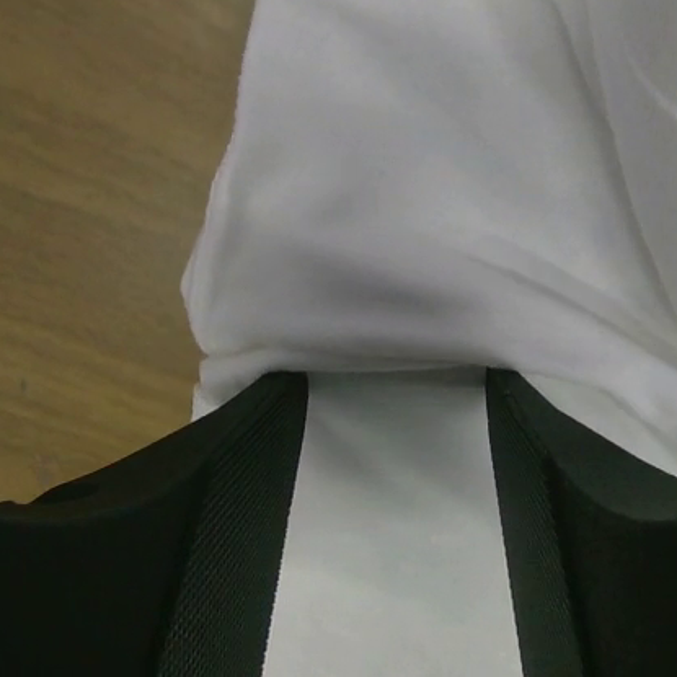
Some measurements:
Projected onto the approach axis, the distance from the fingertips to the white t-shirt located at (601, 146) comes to 0.028 meters.
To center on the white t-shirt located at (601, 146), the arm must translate right.
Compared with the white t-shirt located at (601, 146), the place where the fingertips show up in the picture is lower.
